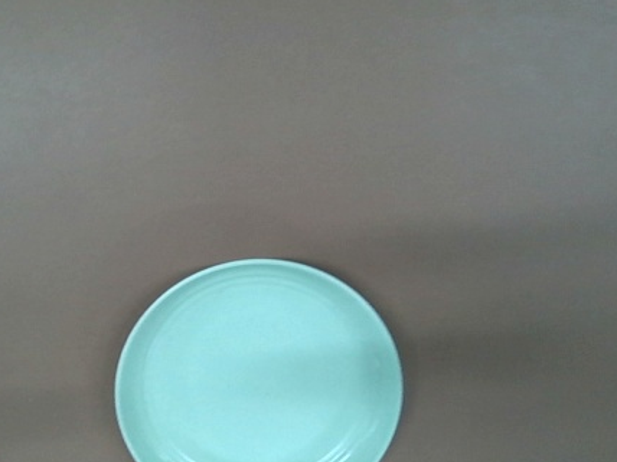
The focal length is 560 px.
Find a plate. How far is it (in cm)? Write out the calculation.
Location: (257, 389)
Opposite edges: (114, 391), (402, 391)
Size in pixels = 402 - 114 = 288 px
Actual size: about 19.9 cm
Depth = focal length * actual size / size in pixels = 560 * 19.9 / 288 = 38.7 cm
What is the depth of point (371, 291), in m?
0.390
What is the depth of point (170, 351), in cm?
39.9
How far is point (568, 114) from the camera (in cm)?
35.7
